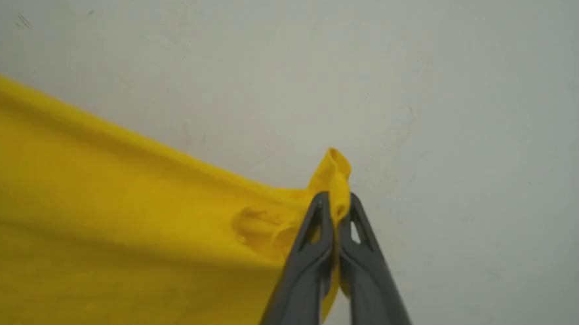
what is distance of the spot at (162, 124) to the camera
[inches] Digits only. 13.5
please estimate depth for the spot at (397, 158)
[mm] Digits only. 331
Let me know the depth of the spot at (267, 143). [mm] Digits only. 340
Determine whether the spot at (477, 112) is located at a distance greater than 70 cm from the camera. No
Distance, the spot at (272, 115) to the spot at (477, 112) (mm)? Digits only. 211
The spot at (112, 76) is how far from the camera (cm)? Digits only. 33.0
